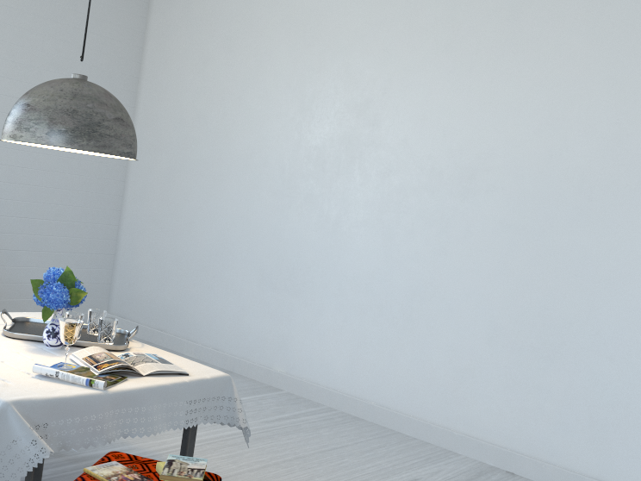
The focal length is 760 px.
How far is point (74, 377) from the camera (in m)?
2.95
